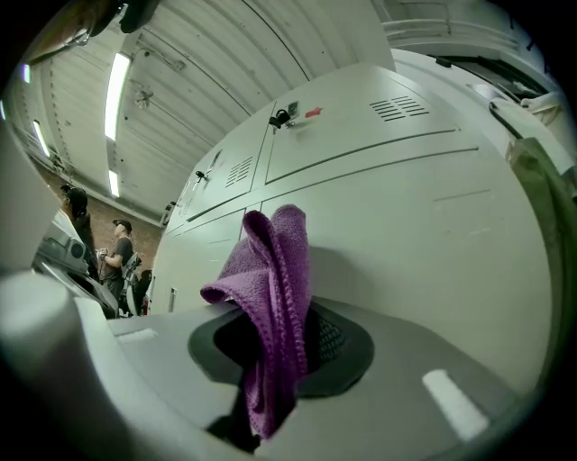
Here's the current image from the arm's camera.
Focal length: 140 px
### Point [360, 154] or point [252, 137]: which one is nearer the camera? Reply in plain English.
Of point [360, 154] and point [252, 137], the shallower in depth is point [360, 154].

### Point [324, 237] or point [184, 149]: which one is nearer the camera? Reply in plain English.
Of point [324, 237] and point [184, 149], the shallower in depth is point [324, 237].

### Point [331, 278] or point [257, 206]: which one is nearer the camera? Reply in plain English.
Of point [331, 278] and point [257, 206], the shallower in depth is point [331, 278].

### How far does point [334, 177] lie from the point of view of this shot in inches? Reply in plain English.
Seen from the camera, point [334, 177] lies at a depth of 5.3 in.

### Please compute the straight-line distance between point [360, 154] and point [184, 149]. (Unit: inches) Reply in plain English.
Measured in 3D, the distance from point [360, 154] to point [184, 149] is 96.2 in.

